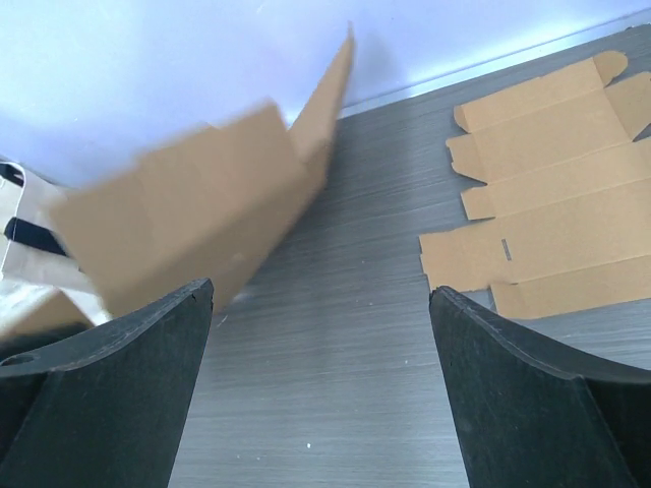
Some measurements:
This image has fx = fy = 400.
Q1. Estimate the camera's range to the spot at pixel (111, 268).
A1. Approx. 32.7 centimetres.

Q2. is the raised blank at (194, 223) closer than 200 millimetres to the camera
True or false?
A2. False.

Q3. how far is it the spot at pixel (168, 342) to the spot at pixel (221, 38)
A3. Approx. 57.6 centimetres.

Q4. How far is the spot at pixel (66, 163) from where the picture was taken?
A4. Approx. 85.4 centimetres.

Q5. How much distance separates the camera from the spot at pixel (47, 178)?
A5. Approx. 90.7 centimetres.

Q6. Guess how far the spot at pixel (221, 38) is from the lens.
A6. Approx. 57.3 centimetres.

